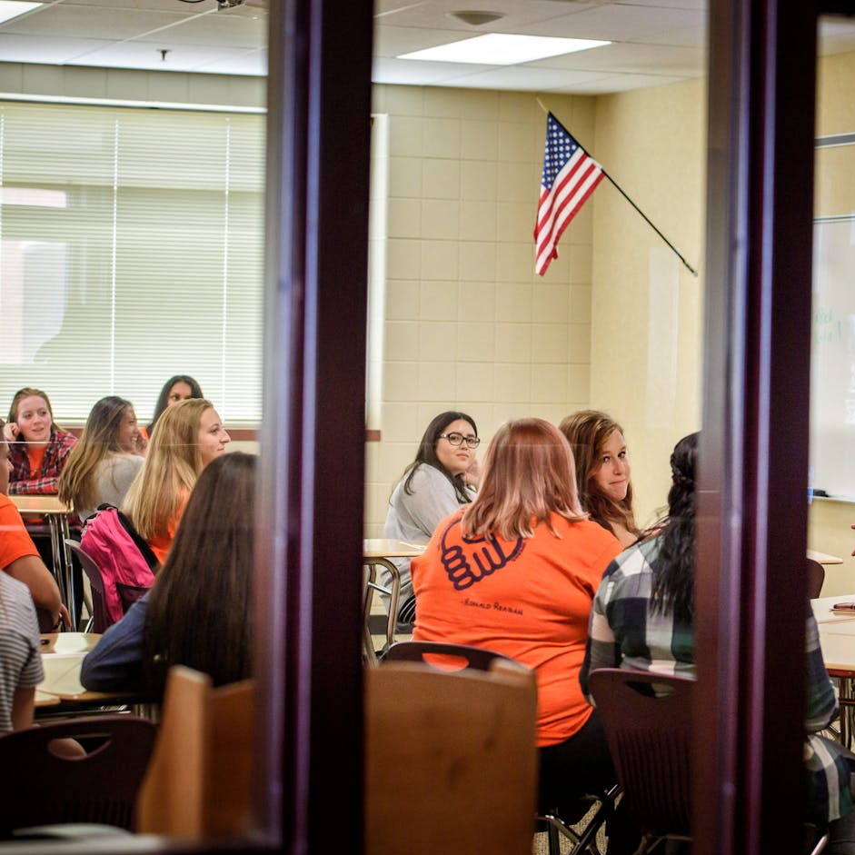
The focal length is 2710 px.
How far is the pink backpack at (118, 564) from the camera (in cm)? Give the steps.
Edges: (99, 506), (134, 602)
Real size ≈ 20.7 cm
Apparent size = √((134 - 99)² + (602 - 506)²) = 102 px
Depth = focal length · real size / apparent size = 2710 · 20.7 / 102 = 550.0 cm
